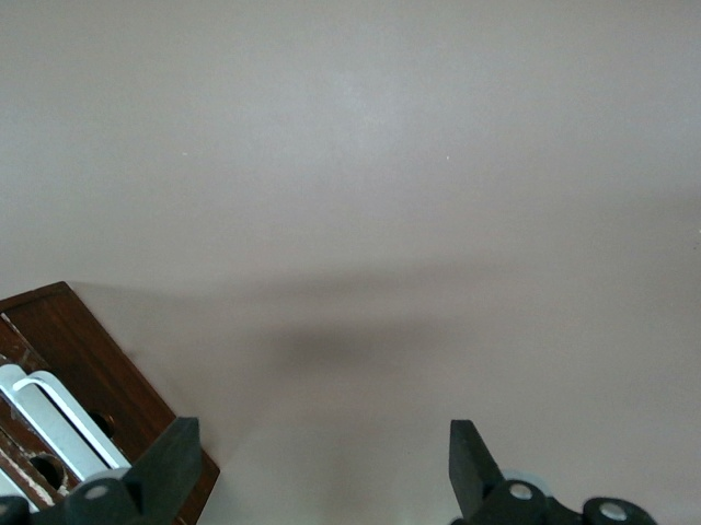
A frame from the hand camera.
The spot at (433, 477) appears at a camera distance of 646 millimetres.
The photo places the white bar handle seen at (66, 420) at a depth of 438 millimetres.
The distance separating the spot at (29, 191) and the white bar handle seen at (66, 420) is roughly 302 millimetres.
